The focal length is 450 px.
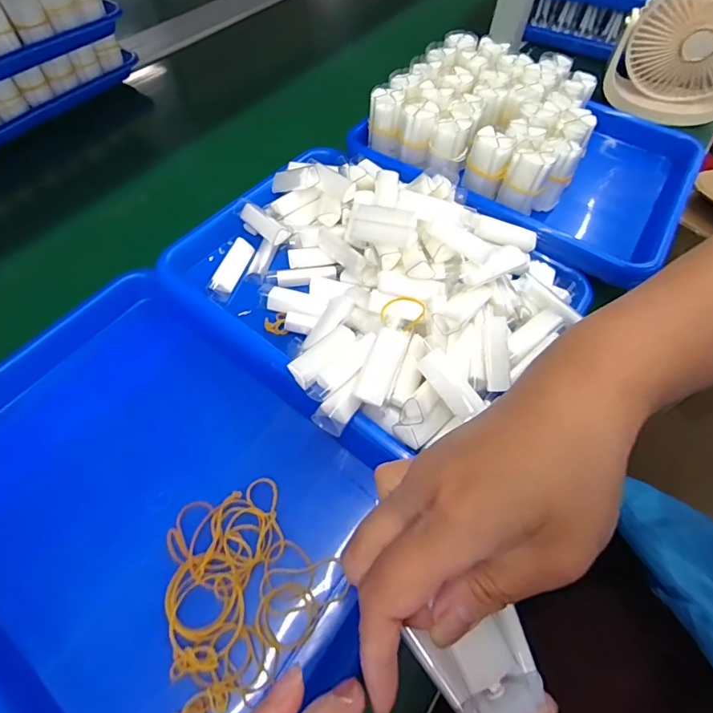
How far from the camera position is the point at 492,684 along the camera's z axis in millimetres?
198

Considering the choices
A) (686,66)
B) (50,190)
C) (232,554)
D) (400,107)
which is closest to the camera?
(232,554)

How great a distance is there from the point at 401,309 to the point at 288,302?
107mm

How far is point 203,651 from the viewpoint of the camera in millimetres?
293

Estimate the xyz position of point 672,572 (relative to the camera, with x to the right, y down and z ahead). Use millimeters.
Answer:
(183, 120, 298)

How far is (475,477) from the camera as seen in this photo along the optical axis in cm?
17.2

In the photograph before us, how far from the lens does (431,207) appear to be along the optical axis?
377mm

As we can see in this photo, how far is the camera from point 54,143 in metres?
0.608

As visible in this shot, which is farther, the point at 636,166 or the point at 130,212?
the point at 130,212

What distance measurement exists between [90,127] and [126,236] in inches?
6.89

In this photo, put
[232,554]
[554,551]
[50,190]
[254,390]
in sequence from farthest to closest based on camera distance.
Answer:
[50,190], [254,390], [232,554], [554,551]

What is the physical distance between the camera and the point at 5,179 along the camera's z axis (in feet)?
1.902

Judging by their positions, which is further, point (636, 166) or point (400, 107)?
point (636, 166)

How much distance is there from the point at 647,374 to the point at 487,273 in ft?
0.574

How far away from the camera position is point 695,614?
10.26 inches

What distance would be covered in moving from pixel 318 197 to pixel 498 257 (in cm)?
18.7

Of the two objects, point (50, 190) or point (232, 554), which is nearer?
point (232, 554)

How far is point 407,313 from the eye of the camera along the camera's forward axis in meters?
0.353

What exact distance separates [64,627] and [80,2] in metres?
0.627

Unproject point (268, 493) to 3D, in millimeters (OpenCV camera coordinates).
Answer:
(-64, 91, 337)

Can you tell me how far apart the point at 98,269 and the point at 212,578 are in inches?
21.25

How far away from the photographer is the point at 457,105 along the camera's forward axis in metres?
0.427

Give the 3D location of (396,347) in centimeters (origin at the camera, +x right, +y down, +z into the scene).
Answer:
(2.8, -1.1, 33.9)
